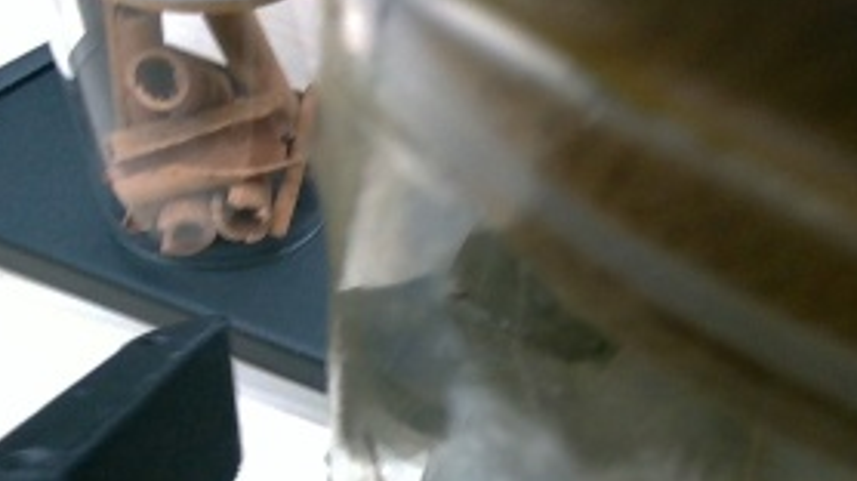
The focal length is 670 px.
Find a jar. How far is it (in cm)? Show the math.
Pixel: (186, 38)
Edges: (69, 95), (312, 95)
Span in pixels = 312 - 69 = 243 px
Real span ≈ 5.6 cm
Distance from the camera = focal length * real span / span in pixels = 670 * 5.6 / 243 = 15.4 cm
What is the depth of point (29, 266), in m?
0.184
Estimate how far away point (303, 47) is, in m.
0.163
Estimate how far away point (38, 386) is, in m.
0.171
